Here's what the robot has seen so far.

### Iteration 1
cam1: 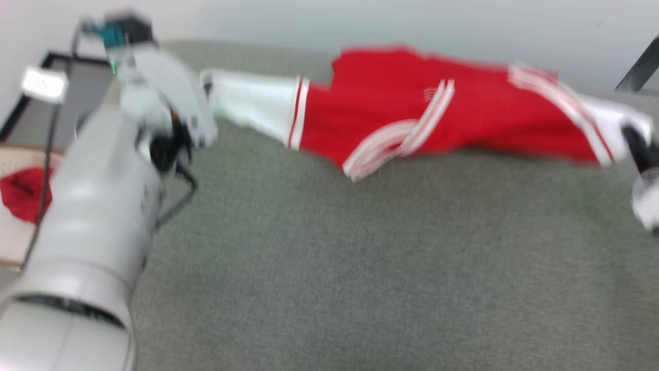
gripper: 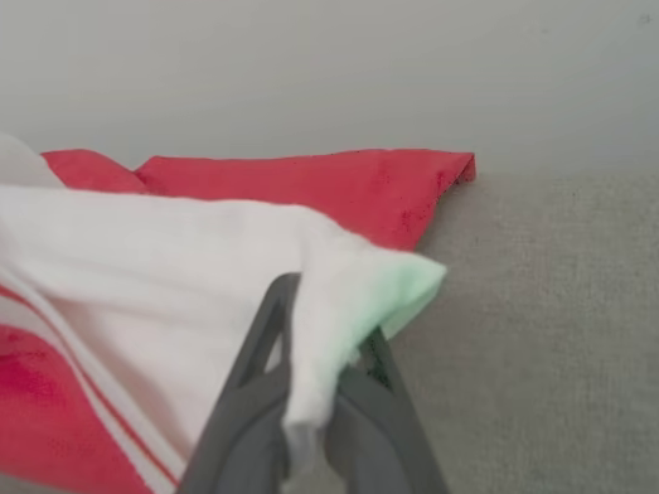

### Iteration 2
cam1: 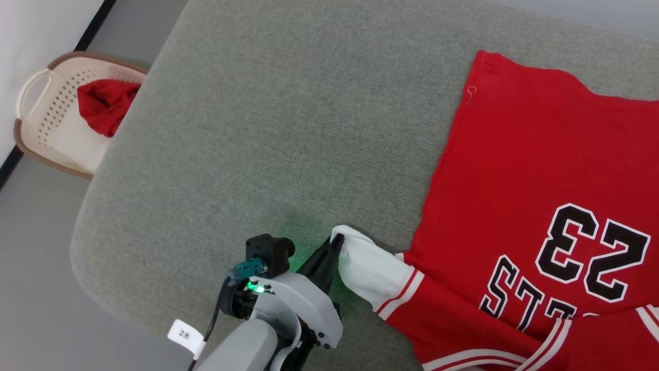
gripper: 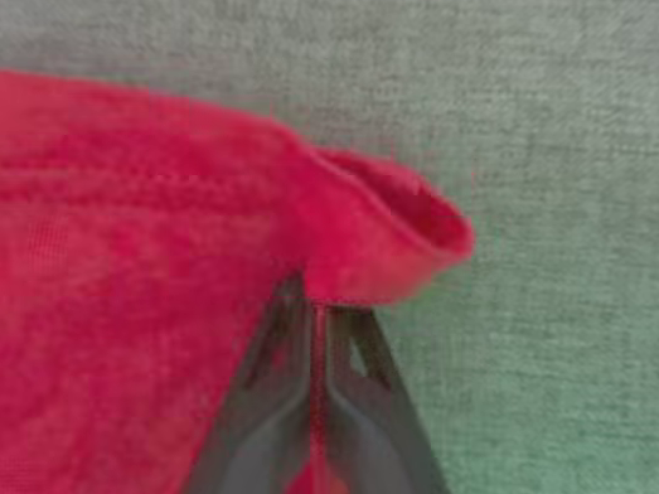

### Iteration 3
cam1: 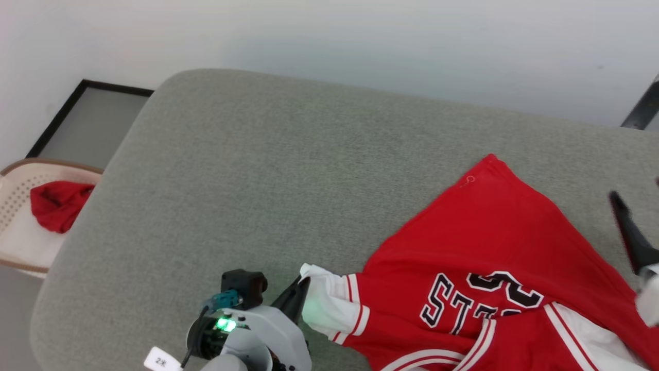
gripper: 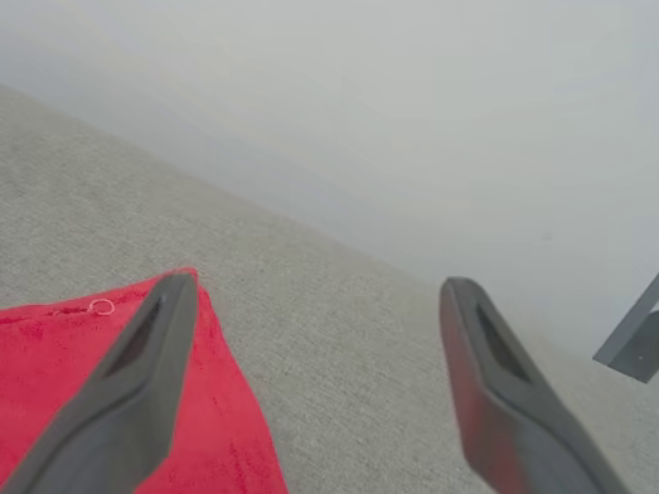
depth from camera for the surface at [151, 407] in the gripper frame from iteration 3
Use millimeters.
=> 86 mm
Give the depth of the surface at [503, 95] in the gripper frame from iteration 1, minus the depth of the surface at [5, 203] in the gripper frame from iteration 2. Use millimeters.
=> 423 mm
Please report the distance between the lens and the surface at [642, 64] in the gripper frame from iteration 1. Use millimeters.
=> 465 mm
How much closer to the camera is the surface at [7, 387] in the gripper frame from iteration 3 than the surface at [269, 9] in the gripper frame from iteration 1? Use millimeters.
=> 207 mm
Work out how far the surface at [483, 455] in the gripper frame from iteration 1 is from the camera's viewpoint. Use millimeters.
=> 224 mm
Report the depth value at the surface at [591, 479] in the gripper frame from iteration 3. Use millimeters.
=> 73 mm
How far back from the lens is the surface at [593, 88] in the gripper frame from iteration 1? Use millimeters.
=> 494 mm
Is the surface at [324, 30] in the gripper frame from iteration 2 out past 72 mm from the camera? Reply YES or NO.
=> YES
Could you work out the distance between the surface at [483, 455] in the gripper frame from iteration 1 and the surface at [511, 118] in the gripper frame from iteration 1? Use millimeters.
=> 373 mm
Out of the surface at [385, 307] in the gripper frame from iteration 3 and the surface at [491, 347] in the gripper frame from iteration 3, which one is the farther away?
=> the surface at [385, 307] in the gripper frame from iteration 3
